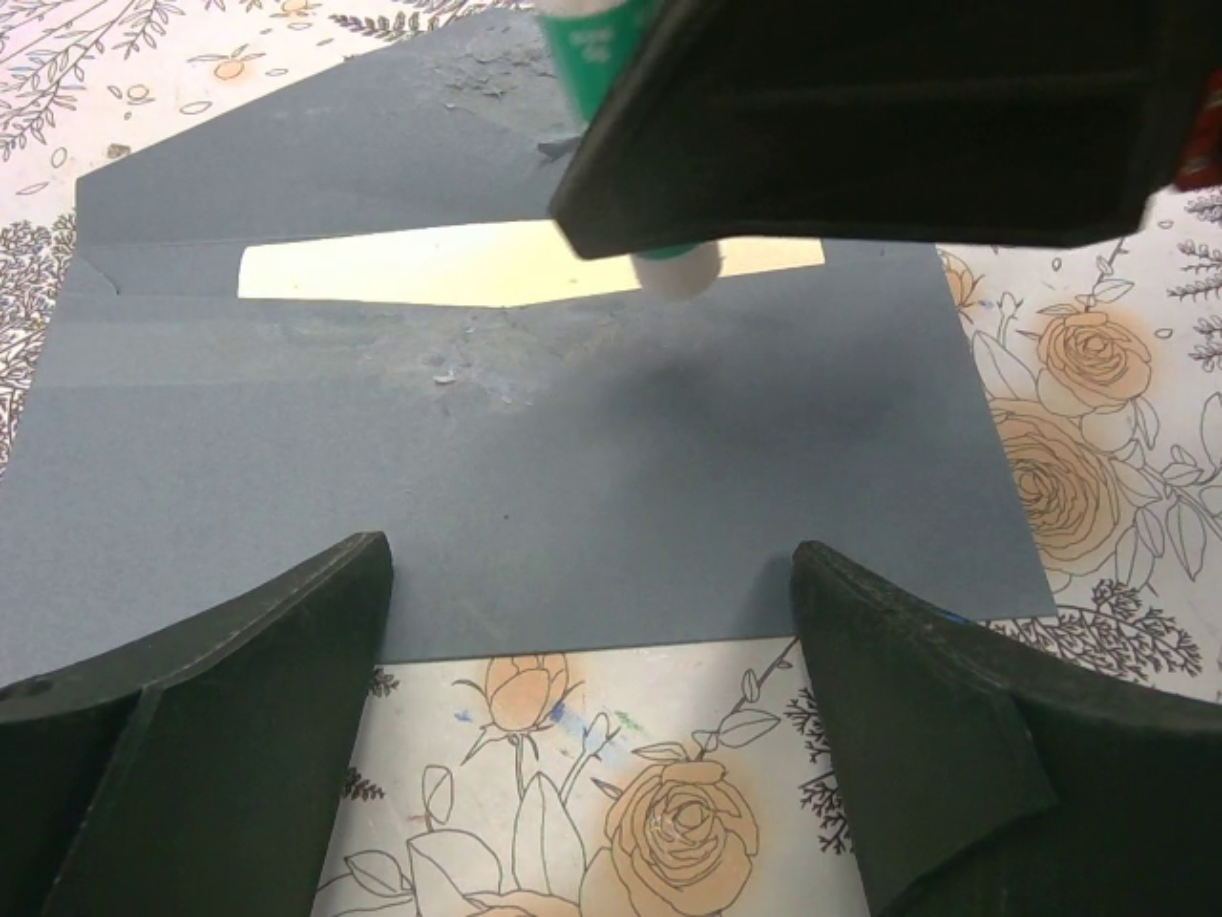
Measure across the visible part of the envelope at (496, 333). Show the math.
Physical span: about 21.9 cm
Edges: (41, 363), (952, 304)
Apparent span = sqrt((952 - 41)^2 + (363 - 304)^2) = 913 px
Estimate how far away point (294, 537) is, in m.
0.156
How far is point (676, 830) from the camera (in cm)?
13.3
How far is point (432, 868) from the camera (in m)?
0.130
